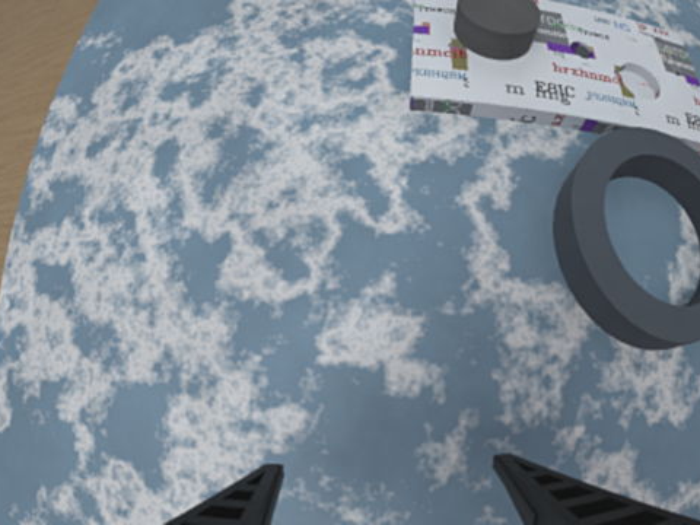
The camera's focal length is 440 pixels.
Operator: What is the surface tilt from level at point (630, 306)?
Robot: 0°
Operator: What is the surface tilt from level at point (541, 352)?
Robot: 0°
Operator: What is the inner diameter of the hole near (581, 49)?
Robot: 1.5 cm
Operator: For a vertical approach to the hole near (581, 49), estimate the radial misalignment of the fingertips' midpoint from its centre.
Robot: 23.8 cm
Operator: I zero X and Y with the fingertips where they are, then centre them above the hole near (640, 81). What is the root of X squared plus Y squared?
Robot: 24.2 cm
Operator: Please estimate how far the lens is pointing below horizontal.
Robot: 72°
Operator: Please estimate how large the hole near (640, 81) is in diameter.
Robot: 2.9 cm
